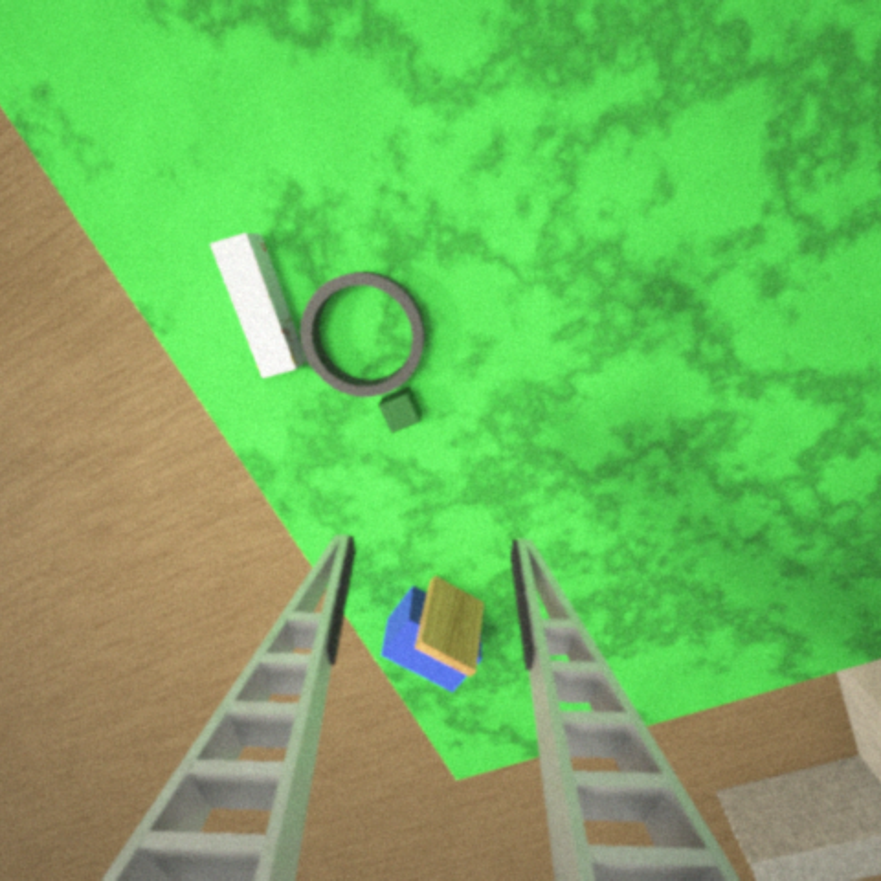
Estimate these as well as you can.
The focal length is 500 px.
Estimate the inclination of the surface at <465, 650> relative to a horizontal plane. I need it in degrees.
Approximately 75°.
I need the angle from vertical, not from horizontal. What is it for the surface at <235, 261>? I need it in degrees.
Approximately 90°.
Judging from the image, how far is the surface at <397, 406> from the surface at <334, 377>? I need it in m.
Approximately 0.05 m.
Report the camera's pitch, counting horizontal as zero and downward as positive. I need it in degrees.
Approximately 68°.
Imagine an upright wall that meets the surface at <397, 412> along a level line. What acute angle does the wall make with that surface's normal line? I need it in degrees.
Approximately 1°.
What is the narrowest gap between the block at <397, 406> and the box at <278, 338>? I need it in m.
Approximately 0.07 m.
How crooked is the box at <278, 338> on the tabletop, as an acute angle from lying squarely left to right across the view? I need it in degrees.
Approximately 76°.
